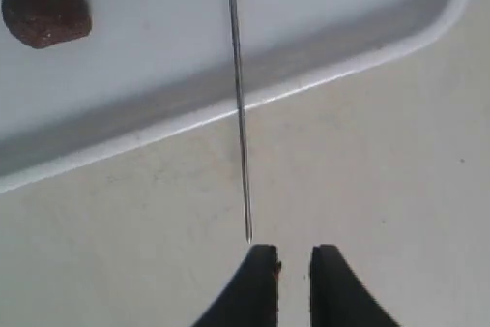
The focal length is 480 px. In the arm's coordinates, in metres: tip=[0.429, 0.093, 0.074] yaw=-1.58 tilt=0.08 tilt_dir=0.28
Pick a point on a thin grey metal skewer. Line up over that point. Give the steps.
Thin grey metal skewer: pixel (246, 197)
Spot straight below the gripper: (294, 167)
Offset right in the image ≈ -0.021 m
Offset up in the image ≈ -0.015 m
Image right, in the arm's axes = (cos(yaw), sin(yaw)) = (cos(-1.58), sin(-1.58)) = (-0.009, -1.000)
Image up, in the arm's axes = (-sin(yaw), cos(yaw)) = (1.000, -0.009)
Move = offset right × image right + offset up × image up = -0.021 × (-0.009, -1.000) + (-0.015) × (1.000, -0.009) = (-0.015, 0.021) m
New position = tip + move = (0.429, 0.093) + (-0.015, 0.021) = (0.414, 0.114) m
Distance to move = √((-0.015)² + 0.021²) = 0.026 m
Lined up before the move (within 0.02 m)? 0.026 ≥ 0.02, so no
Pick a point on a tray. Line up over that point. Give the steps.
Tray: pixel (334, 6)
Spot straight below the gripper: (294, 167)
Offset right in the image ≈ 0.013 m
Offset up in the image ≈ 0.066 m
Image right, in the arm's axes = (cos(yaw), sin(yaw)) = (cos(-1.58), sin(-1.58)) = (-0.009, -1.000)
Image up, in the arm's axes = (-sin(yaw), cos(yaw)) = (1.000, -0.009)
Move = offset right × image right + offset up × image up = 0.013 × (-0.009, -1.000) + 0.066 × (1.000, -0.009) = (0.066, -0.014) m
New position = tip + move = (0.429, 0.093) + (0.066, -0.014) = (0.495, 0.079) m
Distance to move = √(0.066² + (-0.014)²) = 0.067 m
Lined up before the move (within 0.02 m)? 0.067 ≥ 0.02, so no
